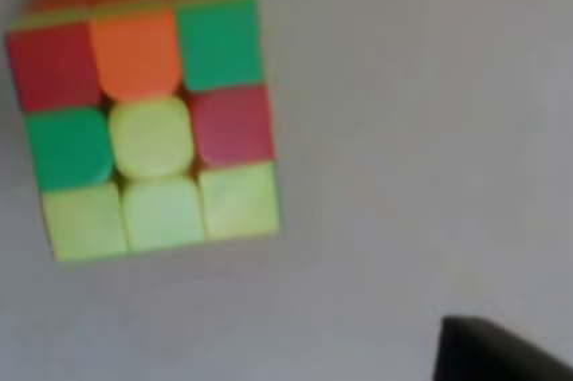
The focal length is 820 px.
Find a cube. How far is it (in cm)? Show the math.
Pixel: (145, 126)
Edges: (28, 130), (265, 96)
Size in the image = sqrt((265 - 28)^2 + (130 - 96)^2) = 239 px
Real size ≈ 5.4 cm
Distance from the camera = focal length * real size / size in the image = 820 * 5.4 / 239 = 18.5 cm
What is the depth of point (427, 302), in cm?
27.4
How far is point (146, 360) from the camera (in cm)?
27.4
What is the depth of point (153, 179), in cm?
19.1
